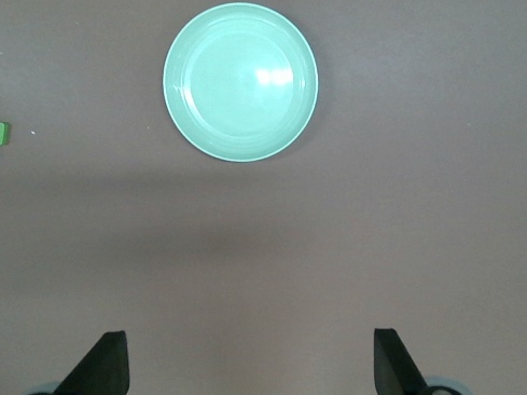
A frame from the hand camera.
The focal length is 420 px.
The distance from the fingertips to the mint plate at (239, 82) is 43.6 cm.
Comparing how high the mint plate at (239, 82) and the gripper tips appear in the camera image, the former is higher.
